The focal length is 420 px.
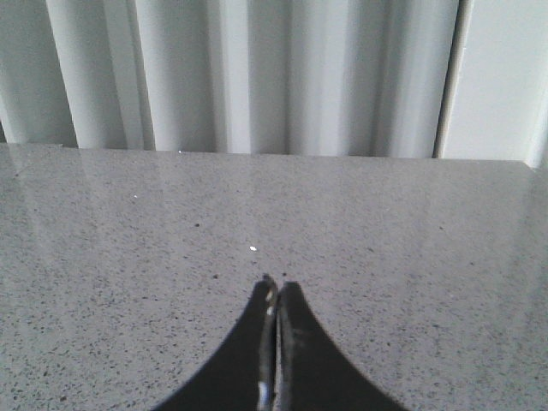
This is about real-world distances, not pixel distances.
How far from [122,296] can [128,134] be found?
380 millimetres

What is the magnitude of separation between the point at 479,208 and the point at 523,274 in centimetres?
11.9

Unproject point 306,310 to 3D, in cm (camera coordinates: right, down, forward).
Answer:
(0.7, 2.6, 9.4)

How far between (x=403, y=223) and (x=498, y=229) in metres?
0.094

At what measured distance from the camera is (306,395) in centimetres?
6.5

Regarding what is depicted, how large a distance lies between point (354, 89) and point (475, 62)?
0.504ft

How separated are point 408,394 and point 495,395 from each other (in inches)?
2.06

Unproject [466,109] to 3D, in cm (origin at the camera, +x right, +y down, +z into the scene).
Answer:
(25.5, -11.8, 56.9)

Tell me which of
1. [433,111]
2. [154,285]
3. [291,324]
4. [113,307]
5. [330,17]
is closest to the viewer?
[291,324]

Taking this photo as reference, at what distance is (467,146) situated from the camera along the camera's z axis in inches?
23.34

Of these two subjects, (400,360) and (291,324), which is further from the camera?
(400,360)

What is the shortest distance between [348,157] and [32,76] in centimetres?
47.8

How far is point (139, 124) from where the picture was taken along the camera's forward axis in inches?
25.45

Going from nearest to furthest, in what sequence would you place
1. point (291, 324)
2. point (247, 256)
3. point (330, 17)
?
point (291, 324)
point (247, 256)
point (330, 17)

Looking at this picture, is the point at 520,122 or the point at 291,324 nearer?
the point at 291,324

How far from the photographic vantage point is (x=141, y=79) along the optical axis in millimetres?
611

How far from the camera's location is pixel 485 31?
0.524 meters

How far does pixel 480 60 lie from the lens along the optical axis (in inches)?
21.24

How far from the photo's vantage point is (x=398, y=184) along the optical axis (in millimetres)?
527

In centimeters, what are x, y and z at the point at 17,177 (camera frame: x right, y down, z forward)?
(-33.1, -2.4, 53.9)

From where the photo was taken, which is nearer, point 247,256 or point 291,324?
point 291,324

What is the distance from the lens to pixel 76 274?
1.190 feet

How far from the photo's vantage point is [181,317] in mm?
316
